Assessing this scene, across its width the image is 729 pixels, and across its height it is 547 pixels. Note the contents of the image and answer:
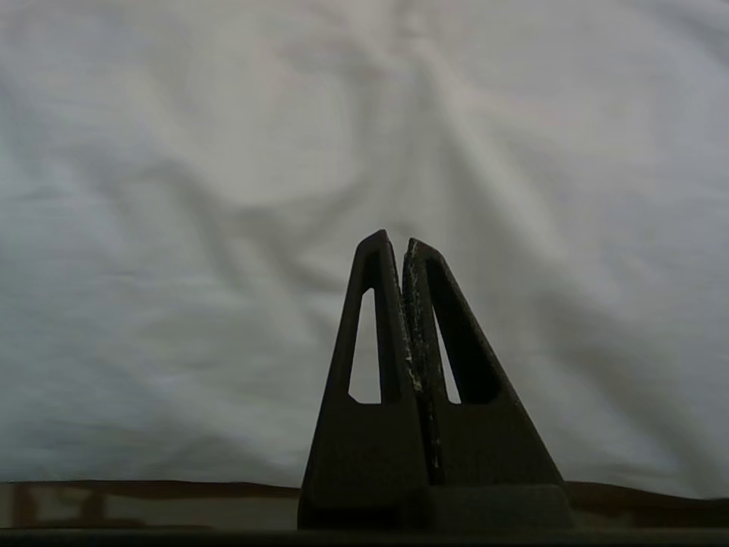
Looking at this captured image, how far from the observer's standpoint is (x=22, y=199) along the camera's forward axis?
11.62 inches

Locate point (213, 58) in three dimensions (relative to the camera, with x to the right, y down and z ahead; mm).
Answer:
(-104, -148, 335)

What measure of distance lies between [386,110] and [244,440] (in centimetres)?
23.1

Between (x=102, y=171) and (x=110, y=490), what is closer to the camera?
(x=102, y=171)

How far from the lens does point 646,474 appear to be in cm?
30.3

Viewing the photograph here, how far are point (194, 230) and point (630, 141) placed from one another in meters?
0.26

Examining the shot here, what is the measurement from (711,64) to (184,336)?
37.0 centimetres

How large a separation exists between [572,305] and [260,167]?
19.6 centimetres

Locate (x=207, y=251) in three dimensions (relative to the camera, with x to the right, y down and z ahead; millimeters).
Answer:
(-94, -13, 292)

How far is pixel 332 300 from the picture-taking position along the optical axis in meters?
0.30

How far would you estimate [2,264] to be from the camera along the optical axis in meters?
0.29

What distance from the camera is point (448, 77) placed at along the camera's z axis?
0.30 meters

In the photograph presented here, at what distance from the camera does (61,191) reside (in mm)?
295

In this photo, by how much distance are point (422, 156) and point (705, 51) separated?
0.653 ft

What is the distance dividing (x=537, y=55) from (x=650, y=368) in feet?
0.68

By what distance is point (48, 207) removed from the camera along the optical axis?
0.964 feet

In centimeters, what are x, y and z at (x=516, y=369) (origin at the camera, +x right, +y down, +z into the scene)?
(8.8, 5.6, 28.0)

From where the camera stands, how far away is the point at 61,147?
301 millimetres

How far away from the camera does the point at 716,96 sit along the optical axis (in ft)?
0.95
